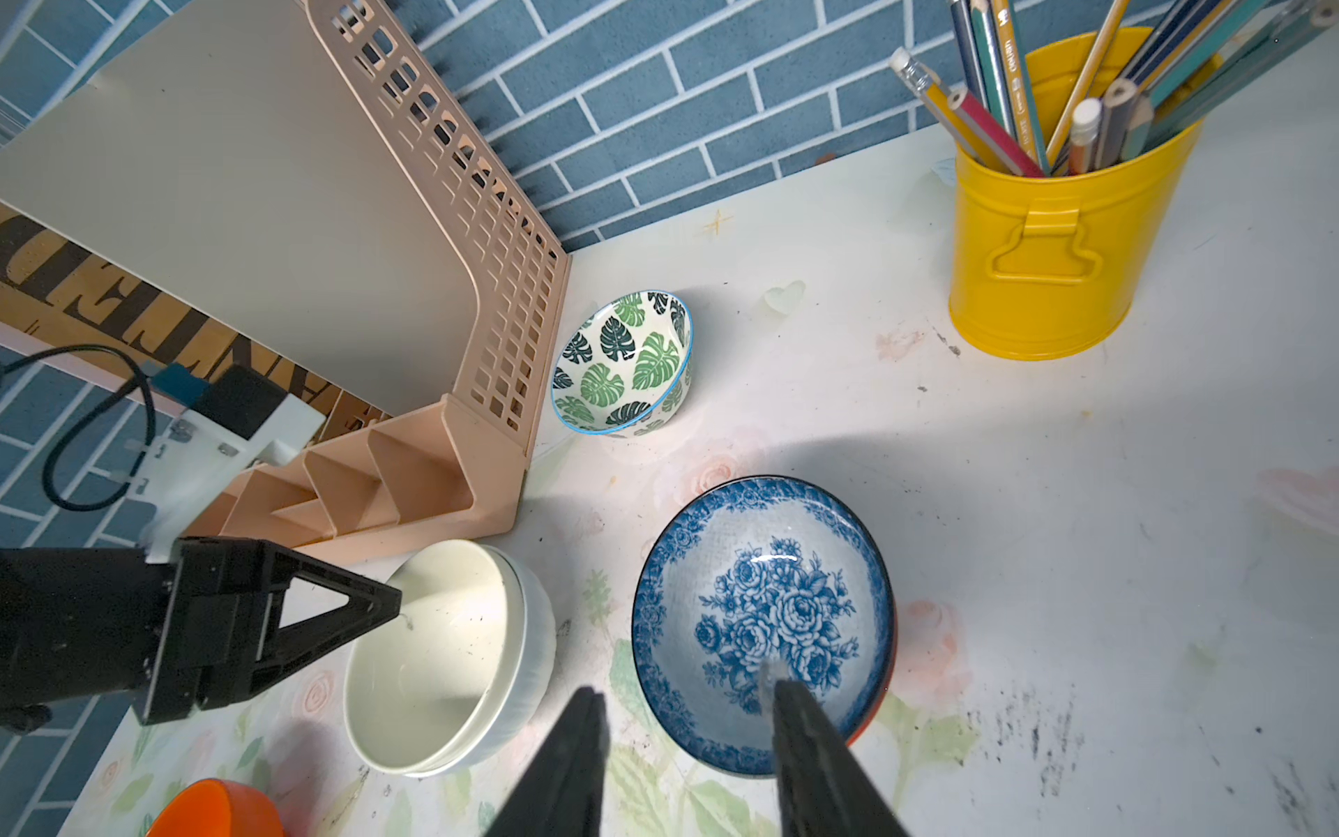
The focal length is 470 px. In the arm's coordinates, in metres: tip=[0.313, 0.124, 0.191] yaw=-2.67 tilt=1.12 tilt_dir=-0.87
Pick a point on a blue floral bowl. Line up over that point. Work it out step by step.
Blue floral bowl: at (764, 577)
Going straight down, the gripper lands at: (838, 750)
Error right in the image ≈ -0.020 m
Error up in the image ≈ 0.073 m
Image right, in the arm's axes = (cos(yaw), sin(yaw)) = (cos(-2.67), sin(-2.67)) = (-0.891, -0.454)
Image up, in the arm's axes = (-sin(yaw), cos(yaw)) = (0.454, -0.891)
Move = error right * image right + error up * image up = -0.020 * (-0.891, -0.454) + 0.073 * (0.454, -0.891) = (0.051, -0.056) m
New position = tip + move = (0.313, 0.124) + (0.051, -0.056) = (0.364, 0.068) m
Length of the move = sqrt(0.051^2 + (-0.056)^2) = 0.076 m
Lined up to begin with (within 0.02 m)? 0.076 >= 0.02, so no
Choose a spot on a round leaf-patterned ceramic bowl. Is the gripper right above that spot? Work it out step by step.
Round leaf-patterned ceramic bowl: at (621, 373)
Going straight down, the gripper lands at: (838, 750)
Error right in the image ≈ -0.133 m
Error up in the image ≈ 0.261 m
Image right, in the arm's axes = (cos(yaw), sin(yaw)) = (cos(-2.67), sin(-2.67)) = (-0.891, -0.454)
Image up, in the arm's axes = (-sin(yaw), cos(yaw)) = (0.454, -0.891)
Move = error right * image right + error up * image up = -0.133 * (-0.891, -0.454) + 0.261 * (0.454, -0.891) = (0.237, -0.172) m
New position = tip + move = (0.313, 0.124) + (0.237, -0.172) = (0.550, -0.048) m
Length of the move = sqrt(0.237^2 + (-0.172)^2) = 0.293 m
Lined up (within 0.02 m)? 0.293 >= 0.02, so no
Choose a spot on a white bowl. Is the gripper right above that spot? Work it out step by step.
White bowl: at (448, 672)
Going straight down, the gripper lands at: (838, 750)
Error right in the image ≈ -0.233 m
Error up in the image ≈ 0.041 m
Image right, in the arm's axes = (cos(yaw), sin(yaw)) = (cos(-2.67), sin(-2.67)) = (-0.891, -0.454)
Image up, in the arm's axes = (-sin(yaw), cos(yaw)) = (0.454, -0.891)
Move = error right * image right + error up * image up = -0.233 * (-0.891, -0.454) + 0.041 * (0.454, -0.891) = (0.226, 0.069) m
New position = tip + move = (0.313, 0.124) + (0.226, 0.069) = (0.539, 0.193) m
Length of the move = sqrt(0.226^2 + 0.069^2) = 0.236 m
Lined up (within 0.02 m)? 0.236 >= 0.02, so no
